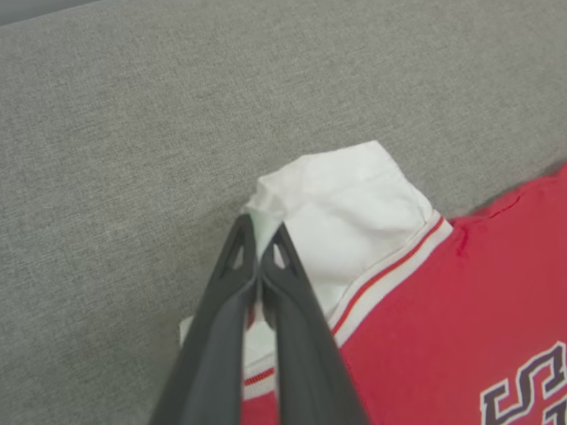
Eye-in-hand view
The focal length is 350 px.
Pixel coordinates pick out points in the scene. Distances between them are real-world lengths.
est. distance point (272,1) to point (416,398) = 25.9 cm
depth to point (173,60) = 20.4 cm
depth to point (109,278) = 16.1 cm
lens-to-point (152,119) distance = 18.8 cm
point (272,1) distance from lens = 24.1 cm
